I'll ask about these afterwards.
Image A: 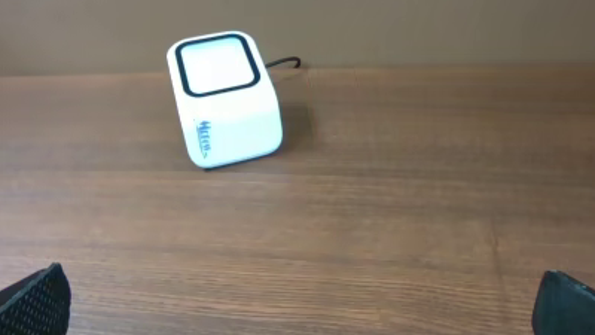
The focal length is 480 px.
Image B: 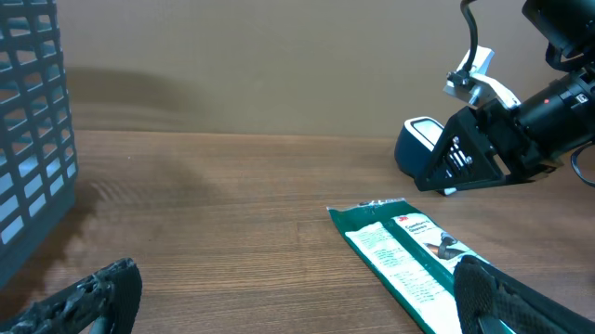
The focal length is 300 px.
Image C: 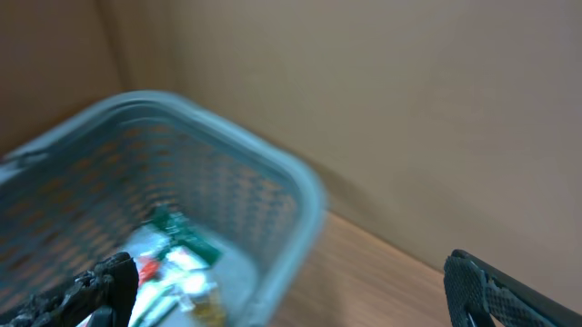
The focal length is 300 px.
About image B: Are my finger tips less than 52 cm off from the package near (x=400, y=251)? yep
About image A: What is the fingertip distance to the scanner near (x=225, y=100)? Around 34.4 cm to the scanner near (x=225, y=100).
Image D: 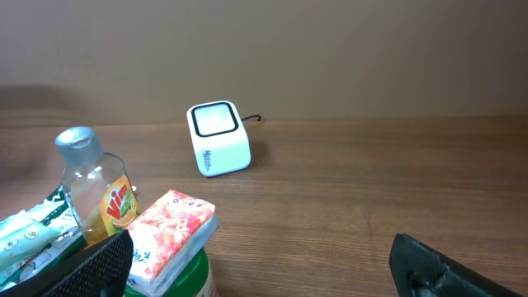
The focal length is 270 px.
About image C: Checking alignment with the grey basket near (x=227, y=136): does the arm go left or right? Left, I think.
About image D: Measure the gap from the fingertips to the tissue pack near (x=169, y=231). Something like 11.6 cm.
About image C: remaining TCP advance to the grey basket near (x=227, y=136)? Close to 26.5 cm.
